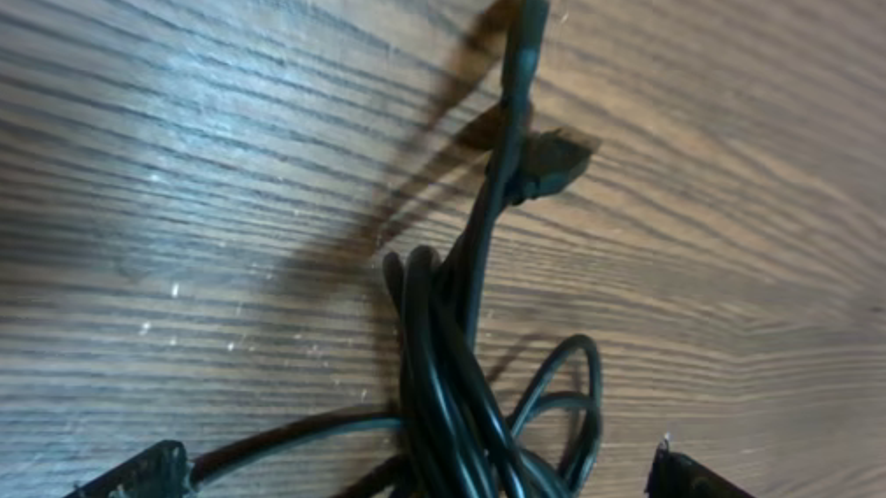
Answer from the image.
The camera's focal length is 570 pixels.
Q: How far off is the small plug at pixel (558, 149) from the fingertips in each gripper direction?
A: 0.039m right, then 0.031m up, then 0.098m forward
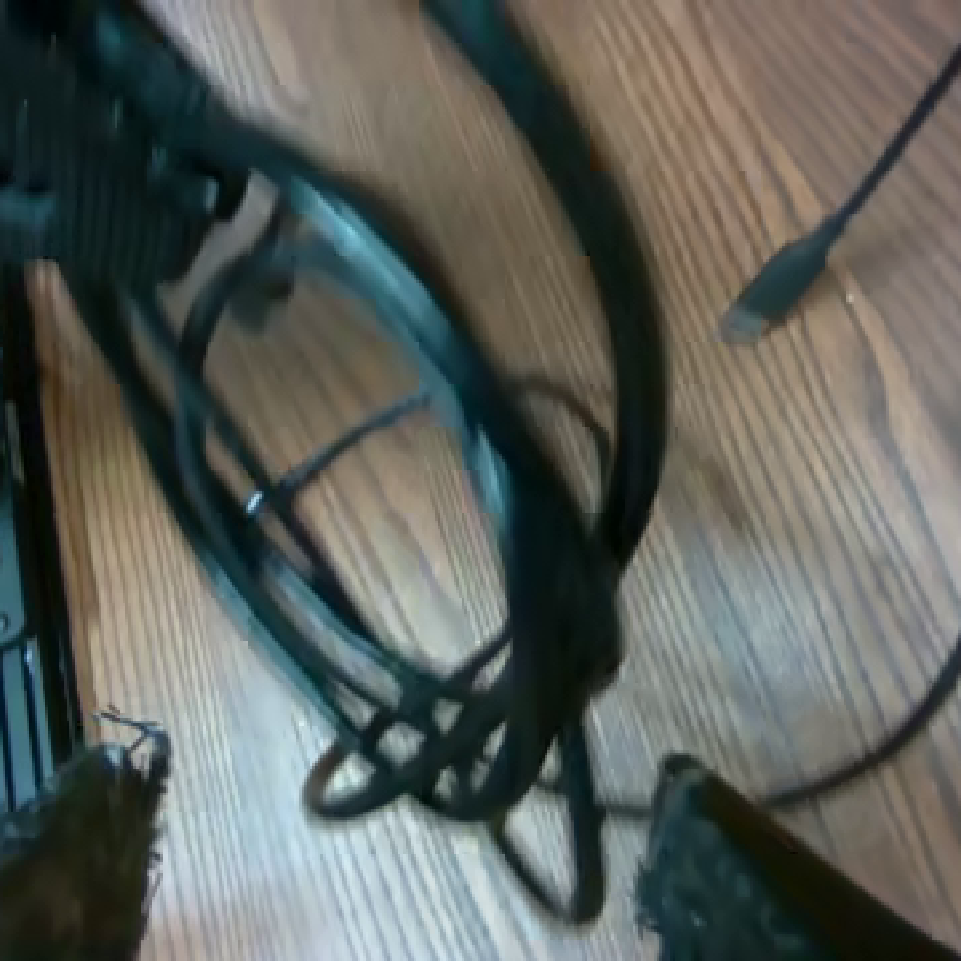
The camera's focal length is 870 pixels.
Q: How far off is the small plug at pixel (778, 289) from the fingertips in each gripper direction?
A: 0.118m right, then 0.009m up, then 0.212m forward
